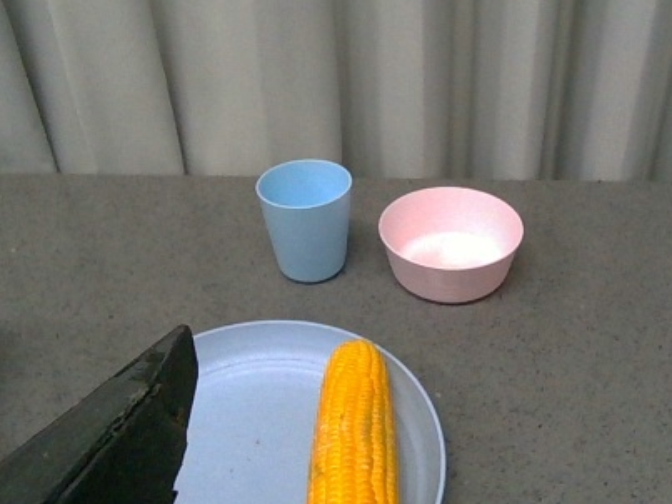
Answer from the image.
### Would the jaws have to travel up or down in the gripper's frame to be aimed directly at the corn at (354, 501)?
The gripper should go down.

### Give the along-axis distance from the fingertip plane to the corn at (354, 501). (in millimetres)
About 129 millimetres.

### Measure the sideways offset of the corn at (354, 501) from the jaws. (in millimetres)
My estimate is 31 millimetres left.

